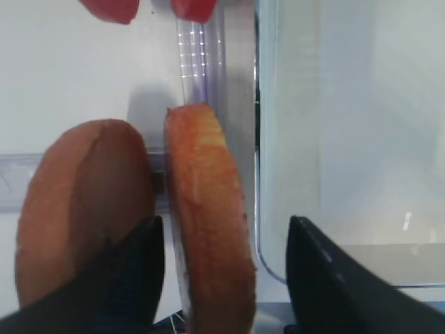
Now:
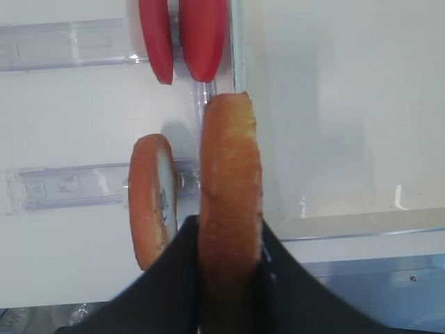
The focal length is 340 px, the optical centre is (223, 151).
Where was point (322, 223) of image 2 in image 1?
[383, 256]
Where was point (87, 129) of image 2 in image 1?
[8, 96]
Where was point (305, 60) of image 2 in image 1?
out of view
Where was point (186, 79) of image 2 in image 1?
[171, 14]
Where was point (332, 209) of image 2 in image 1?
[398, 235]
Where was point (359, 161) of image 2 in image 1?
out of view
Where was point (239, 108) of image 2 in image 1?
moved
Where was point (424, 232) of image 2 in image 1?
out of view
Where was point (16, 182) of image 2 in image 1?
out of view
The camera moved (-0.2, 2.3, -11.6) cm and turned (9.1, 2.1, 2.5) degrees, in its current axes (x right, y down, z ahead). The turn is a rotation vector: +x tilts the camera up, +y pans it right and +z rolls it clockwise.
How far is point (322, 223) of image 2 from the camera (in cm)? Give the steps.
In image 1: (383, 256)
Lens distortion: small
Without the rotation = (383, 256) rotated by (-9.1, -2.1, -2.5) degrees = (383, 309)
Disparity in y = 309 - 223 = 86 px
Pixels from centre = 309 - 151 = 158 px
Depth = (focal length * move down - pixels from centre * move ahead) / disparity = (340 * 2.3 - 158 * (-11.6)) / 86 = (782 - (-1832.8)) / 86 = 2614.8 / 86 = 30.4 cm
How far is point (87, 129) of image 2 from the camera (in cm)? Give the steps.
In image 1: (8, 96)
Lens distortion: small
Without the rotation = (8, 96) rotated by (-9.1, -2.1, -2.5) degrees = (-8, 160)
Disparity in x = -8 - 87 = -95 px
Pixels from centre = -8 - 223 = -231 px
Depth = (focal length * move right - pixels from centre * move ahead) / disparity = (340 * (-0.2) - (-231) * (-11.6)) / (-95) = (-68 - 2679.6) / (-95) = -2747.6 / (-95) = 28.9 cm
